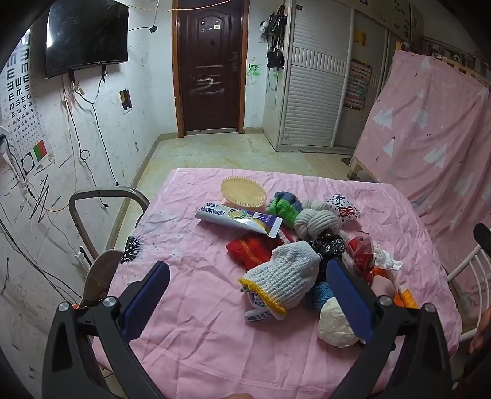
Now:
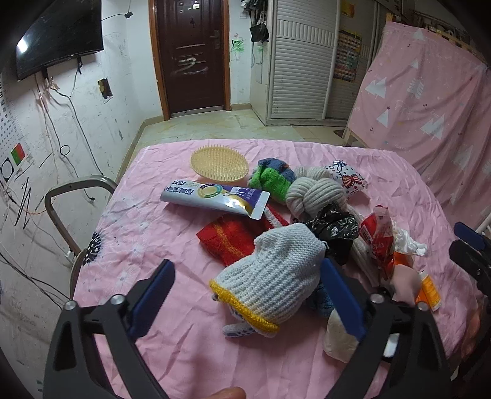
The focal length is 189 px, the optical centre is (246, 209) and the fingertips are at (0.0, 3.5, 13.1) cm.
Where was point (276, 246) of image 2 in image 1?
[288, 255]
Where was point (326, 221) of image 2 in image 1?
[323, 241]
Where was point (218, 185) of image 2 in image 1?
[244, 210]
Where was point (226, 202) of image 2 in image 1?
[250, 223]
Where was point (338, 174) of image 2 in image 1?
[336, 206]
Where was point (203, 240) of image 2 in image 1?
[231, 251]
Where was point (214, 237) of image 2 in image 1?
[240, 248]
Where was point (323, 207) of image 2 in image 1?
[321, 232]
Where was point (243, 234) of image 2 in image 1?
[262, 248]
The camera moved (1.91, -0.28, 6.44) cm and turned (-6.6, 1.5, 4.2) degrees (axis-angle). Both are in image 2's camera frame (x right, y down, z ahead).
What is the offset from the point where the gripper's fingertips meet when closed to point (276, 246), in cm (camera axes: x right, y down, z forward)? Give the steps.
Same point in image 1: (288, 255)
Lens distortion: too large to triangulate
Depth by eye ≈ 12.0 cm
Right of the camera ≈ 2.0 cm
Down from the camera ≈ 2.5 cm
From the fingertips = (right, down, depth) - fingertips = (2.0, 2.5, 12.0) - (0.0, 3.5, 13.1) = (2.0, -1.0, -1.1) cm
Is that point where the fingertips would close? maybe
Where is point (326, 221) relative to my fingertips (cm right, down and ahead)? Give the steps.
Same point in image 1: (323, 241)
Lens distortion: small
Corrected for the turn = (323, 241) rotated by (6.6, -1.5, -4.2) degrees = (318, 213)
Shift in x = 318 - 326 = -8 px, too small to triangulate
Depth by eye ≈ 15.2 cm
Right of the camera ≈ 6.9 cm
Down from the camera ≈ 1.0 cm
From the fingertips = (right, down, depth) - fingertips = (6.9, 1.0, 15.2) - (0.0, 3.5, 13.1) = (6.9, -2.5, 2.1) cm
Is that point where the fingertips would close? no
